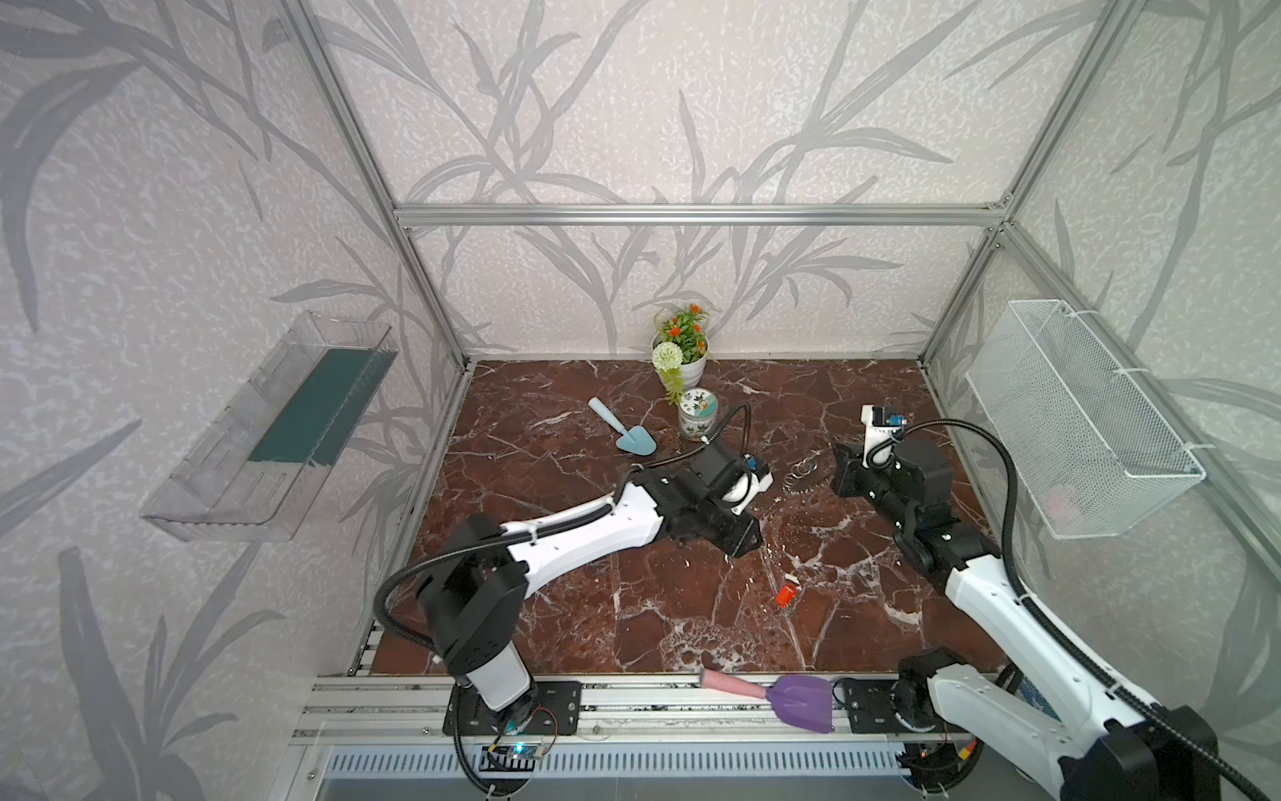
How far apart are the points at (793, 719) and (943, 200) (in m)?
0.974
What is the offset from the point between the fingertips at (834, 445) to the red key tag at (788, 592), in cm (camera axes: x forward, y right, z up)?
5.2, -6.3, -26.4
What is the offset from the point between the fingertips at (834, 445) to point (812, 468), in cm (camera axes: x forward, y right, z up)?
1.7, -3.2, -4.0
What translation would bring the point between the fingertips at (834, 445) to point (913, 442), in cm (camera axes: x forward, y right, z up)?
-18.1, 4.4, 2.1
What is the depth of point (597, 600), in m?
0.864
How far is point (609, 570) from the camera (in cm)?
89.4
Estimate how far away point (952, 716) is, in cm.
61.3
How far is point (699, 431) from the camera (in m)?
1.054
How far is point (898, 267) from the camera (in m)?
1.098
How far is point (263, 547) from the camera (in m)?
0.687
